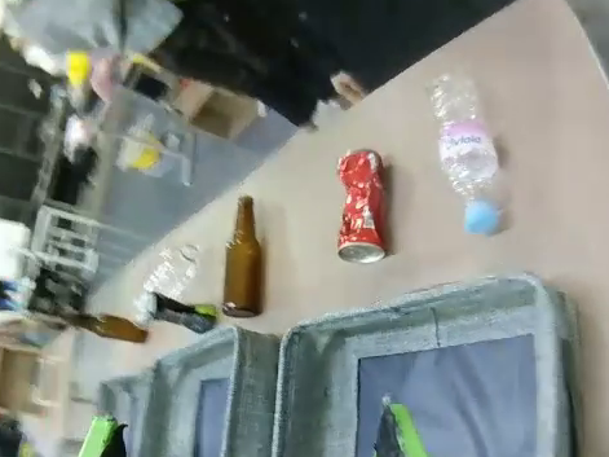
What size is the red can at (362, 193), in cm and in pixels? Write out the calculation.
Physical size ~ 12.9 cm
Edges: (362, 149), (362, 262)
Size in pixels = 262 - 149 = 113 px
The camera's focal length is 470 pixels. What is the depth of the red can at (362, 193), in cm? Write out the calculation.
Distance = focal length * physical size / size in pixels = 470 * 12.9 / 113 = 53.7 cm
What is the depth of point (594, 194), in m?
0.300
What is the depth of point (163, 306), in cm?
75.2
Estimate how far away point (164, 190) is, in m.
3.765
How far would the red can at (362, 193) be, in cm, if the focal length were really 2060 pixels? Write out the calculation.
Distance = focal length * physical size / size in pixels = 2060 * 12.9 / 113 = 235.2 cm
